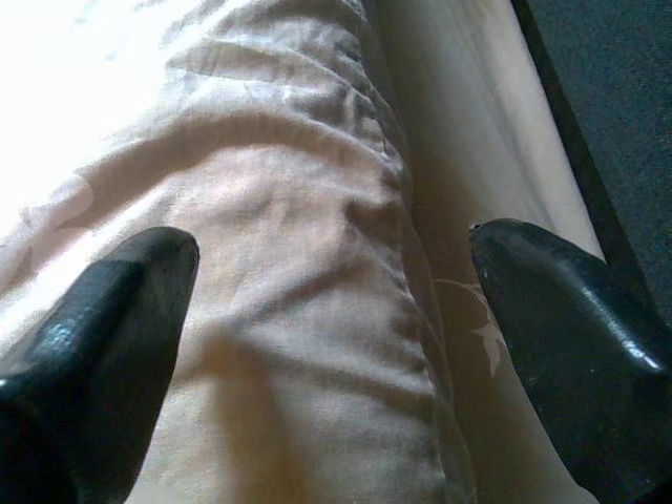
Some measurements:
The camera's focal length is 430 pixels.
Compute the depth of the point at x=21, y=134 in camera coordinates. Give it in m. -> 0.153 metres
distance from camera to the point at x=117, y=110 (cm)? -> 15.2 centimetres
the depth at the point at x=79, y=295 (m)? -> 0.063 metres
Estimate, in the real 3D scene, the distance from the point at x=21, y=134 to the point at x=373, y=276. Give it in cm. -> 13.8 centimetres
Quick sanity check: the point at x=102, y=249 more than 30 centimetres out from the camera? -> nope
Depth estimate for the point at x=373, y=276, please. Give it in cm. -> 12.7 centimetres
